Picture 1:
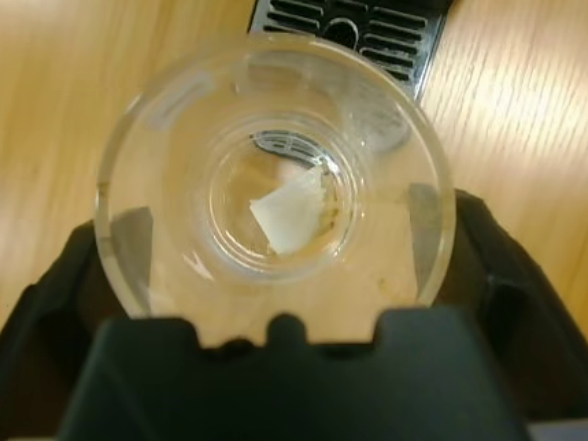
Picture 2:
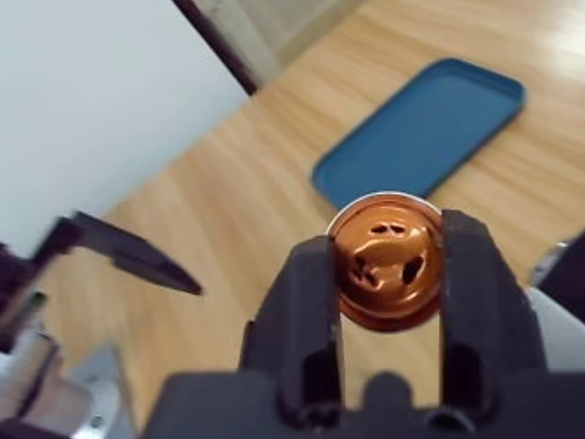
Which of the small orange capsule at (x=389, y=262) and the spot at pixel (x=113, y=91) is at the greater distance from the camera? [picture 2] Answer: the spot at pixel (x=113, y=91)
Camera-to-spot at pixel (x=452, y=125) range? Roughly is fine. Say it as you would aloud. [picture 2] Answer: five hundred sixty-seven millimetres
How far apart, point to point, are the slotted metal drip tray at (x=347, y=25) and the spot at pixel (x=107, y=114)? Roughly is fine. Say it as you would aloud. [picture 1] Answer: one hundred thirty-five millimetres
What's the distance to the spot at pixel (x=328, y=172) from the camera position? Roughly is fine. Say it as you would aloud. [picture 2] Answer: six hundred twenty-eight millimetres
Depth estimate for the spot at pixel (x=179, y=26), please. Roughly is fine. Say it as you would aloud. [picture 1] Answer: two hundred sixteen millimetres
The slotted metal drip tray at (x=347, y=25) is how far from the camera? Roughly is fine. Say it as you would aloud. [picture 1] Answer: one hundred eighty-five millimetres
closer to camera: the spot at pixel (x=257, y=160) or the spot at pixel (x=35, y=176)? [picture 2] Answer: the spot at pixel (x=257, y=160)
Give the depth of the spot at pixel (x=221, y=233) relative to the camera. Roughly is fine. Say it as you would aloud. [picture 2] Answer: six hundred seventy millimetres
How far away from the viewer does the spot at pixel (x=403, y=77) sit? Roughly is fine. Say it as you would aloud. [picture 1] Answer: one hundred eighty-four millimetres
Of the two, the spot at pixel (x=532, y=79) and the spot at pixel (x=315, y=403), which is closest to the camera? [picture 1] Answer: the spot at pixel (x=315, y=403)
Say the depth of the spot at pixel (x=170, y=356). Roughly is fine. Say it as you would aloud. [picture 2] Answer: five hundred seventy-nine millimetres
